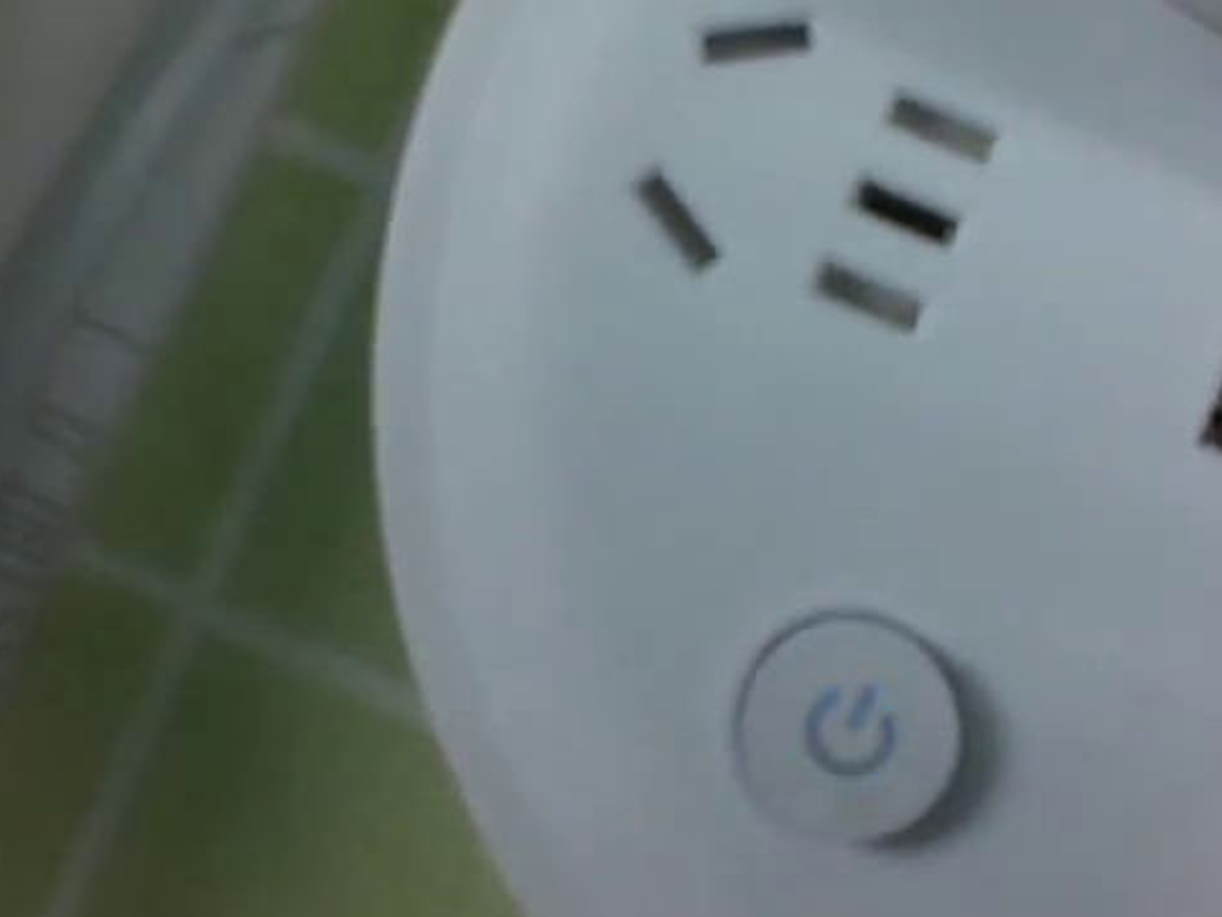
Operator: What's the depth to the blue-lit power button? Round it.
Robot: 15 cm
